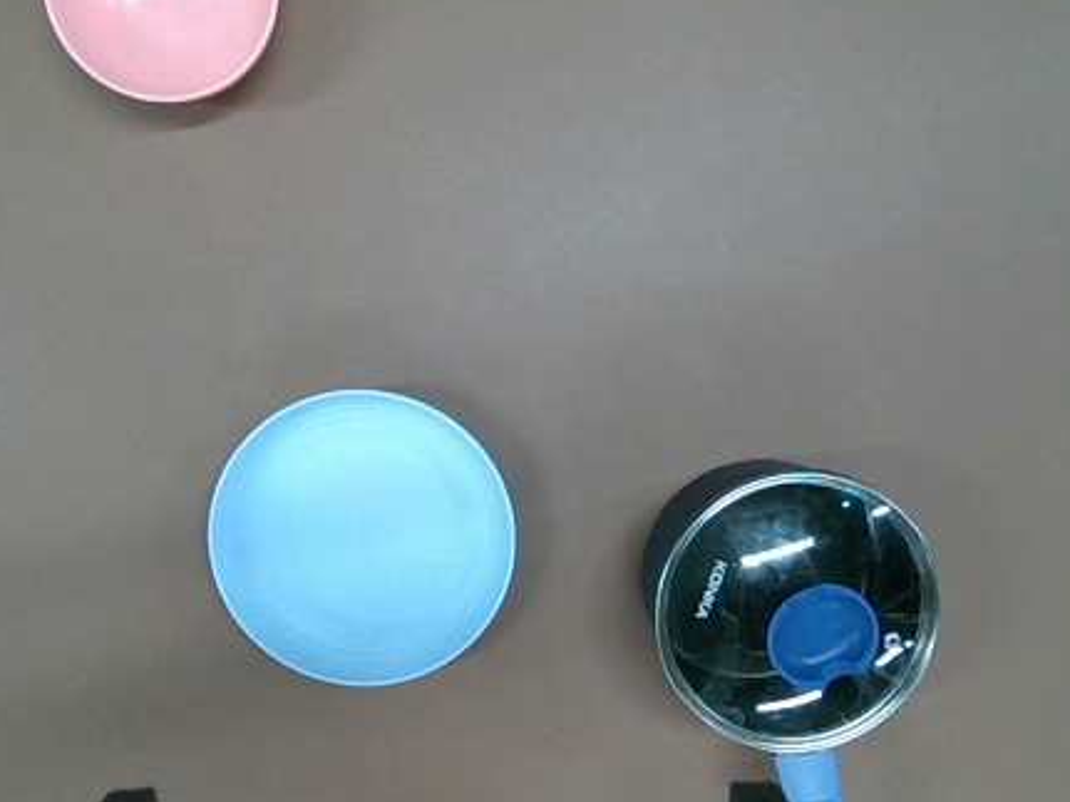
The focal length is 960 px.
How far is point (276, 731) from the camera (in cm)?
67.0
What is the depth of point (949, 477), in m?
0.65
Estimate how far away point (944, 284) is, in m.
0.64
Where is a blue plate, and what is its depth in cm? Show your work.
Pixel: (366, 537)
Edges: (207, 538), (515, 538)
Size in pixels = 515 - 207 = 308 px
Real size ≈ 20.0 cm
Depth = focal length × real size / size in pixels = 960 × 20.0 / 308 = 62.3 cm
